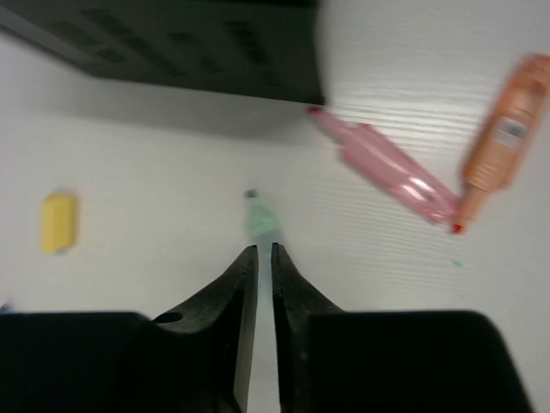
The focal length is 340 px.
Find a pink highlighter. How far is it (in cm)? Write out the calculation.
Location: (365, 150)
Opposite edges: (312, 107), (451, 217)
Size in the image = sqrt((451 - 312)**2 + (217 - 107)**2) = 177 px
True size ~ 11.8 cm
Distance = focal length * true size / size in the image = 340 * 11.8 / 177 = 22.7 cm
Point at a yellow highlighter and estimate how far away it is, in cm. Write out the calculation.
Location: (58, 206)
Opposite edges: (59, 194), (59, 251)
Size in the image = 251 - 194 = 57 px
True size ~ 4.5 cm
Distance = focal length * true size / size in the image = 340 * 4.5 / 57 = 26.8 cm
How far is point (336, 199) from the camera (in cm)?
23.7
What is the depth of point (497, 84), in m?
0.218
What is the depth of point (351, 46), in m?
0.231
